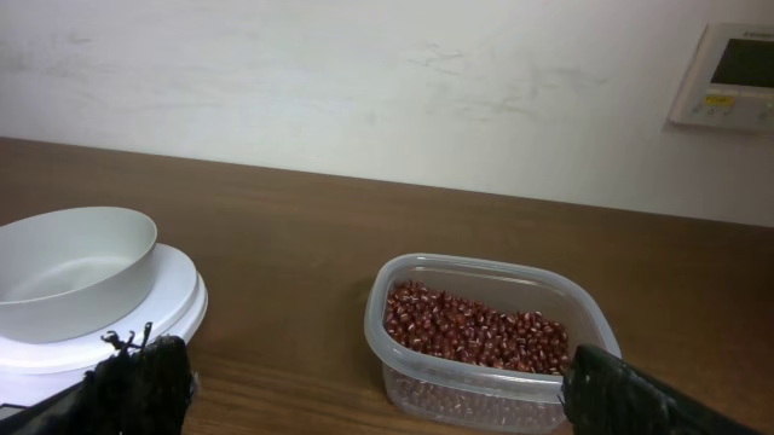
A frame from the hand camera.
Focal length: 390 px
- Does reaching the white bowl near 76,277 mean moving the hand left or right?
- left
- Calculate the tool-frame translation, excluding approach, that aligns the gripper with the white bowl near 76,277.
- left by 24.9 cm and down by 10.4 cm
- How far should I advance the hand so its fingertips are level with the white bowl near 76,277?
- about 19.1 cm
